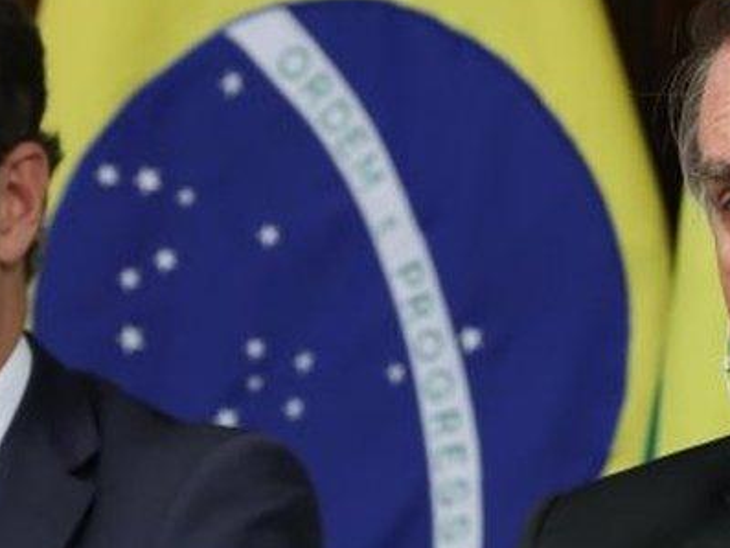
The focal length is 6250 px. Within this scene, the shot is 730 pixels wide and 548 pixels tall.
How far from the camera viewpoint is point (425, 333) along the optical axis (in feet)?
24.7

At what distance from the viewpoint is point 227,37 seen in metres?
7.72

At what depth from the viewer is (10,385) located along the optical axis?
20.4 feet

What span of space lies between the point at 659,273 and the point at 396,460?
16.9 inches

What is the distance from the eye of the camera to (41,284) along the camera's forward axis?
773cm

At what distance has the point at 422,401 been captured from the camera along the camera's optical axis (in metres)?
7.53

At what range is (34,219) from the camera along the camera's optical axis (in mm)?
6474

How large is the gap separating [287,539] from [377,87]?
5.62ft

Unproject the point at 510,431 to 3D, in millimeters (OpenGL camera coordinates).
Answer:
(173, -187, -7428)

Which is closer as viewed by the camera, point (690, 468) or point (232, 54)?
point (690, 468)

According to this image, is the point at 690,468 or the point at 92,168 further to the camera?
the point at 92,168

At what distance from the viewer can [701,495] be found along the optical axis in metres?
5.20

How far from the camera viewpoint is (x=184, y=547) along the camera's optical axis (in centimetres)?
586

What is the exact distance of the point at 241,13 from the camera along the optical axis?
7729mm

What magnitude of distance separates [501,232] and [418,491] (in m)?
0.34

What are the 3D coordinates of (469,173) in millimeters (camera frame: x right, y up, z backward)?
(125, 120, -7477)

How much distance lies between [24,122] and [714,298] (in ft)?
3.18

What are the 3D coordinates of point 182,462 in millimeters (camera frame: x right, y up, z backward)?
(-176, -182, -6031)

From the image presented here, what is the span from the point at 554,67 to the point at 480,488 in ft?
1.68

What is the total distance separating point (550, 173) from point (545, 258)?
101 millimetres
